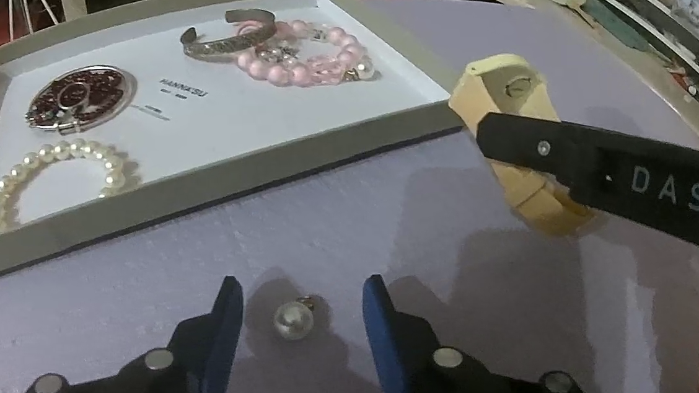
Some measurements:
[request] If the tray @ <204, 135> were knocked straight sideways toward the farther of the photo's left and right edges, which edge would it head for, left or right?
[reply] right
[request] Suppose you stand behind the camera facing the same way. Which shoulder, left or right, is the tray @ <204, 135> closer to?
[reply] left
